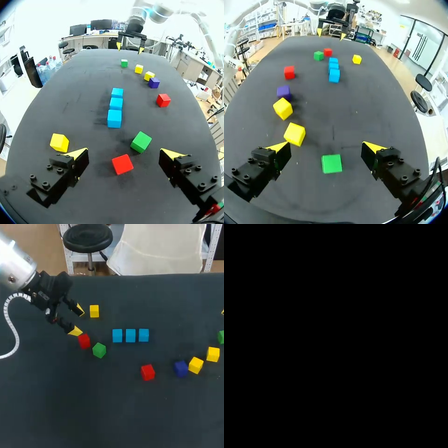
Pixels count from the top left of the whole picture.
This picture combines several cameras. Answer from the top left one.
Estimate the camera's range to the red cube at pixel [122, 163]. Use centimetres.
15.1 centimetres
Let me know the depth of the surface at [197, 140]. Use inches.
7.7 inches
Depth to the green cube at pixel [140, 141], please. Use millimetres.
179 millimetres
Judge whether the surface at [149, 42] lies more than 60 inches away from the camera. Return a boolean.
True
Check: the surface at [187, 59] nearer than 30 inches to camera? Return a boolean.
False
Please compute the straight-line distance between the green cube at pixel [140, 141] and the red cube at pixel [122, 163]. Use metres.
0.057 metres
